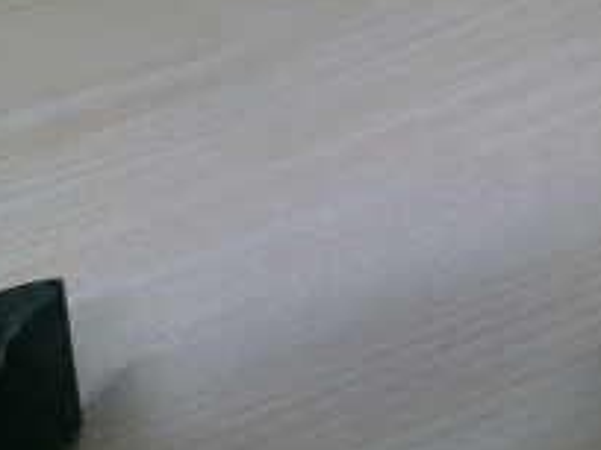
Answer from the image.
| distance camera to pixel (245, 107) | 13.1 cm |
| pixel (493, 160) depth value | 12.2 cm |
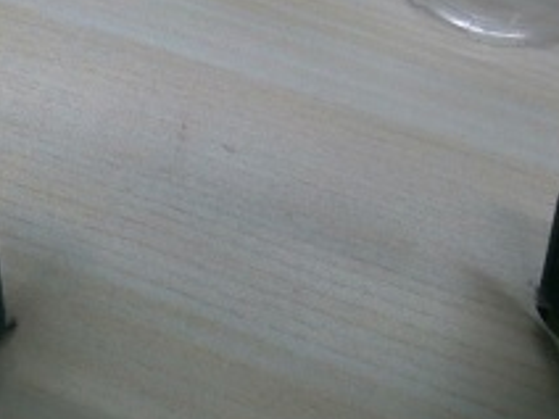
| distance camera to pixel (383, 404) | 9.6 cm |
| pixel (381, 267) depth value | 10.6 cm |
